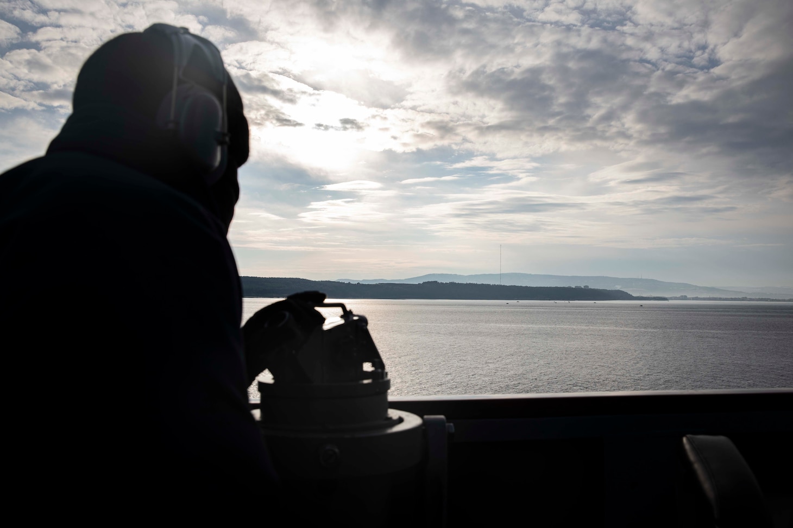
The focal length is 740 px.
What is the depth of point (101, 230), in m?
0.669
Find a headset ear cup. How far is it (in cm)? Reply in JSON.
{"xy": [201, 128], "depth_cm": 83.5}
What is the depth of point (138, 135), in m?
0.786
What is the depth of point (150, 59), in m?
0.857
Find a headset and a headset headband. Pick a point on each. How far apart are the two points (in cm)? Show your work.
Headset: at (196, 101), depth: about 84.8 cm
Headset headband: at (182, 61), depth: about 86.2 cm
Difference across the image: about 5.4 cm
Depth difference = 86.2 - 84.8 = 1.4 cm
Distance = sqrt(difference across the image^2 + depth difference^2) = sqrt(5.4^2 + 1.4^2) = 5.6 cm
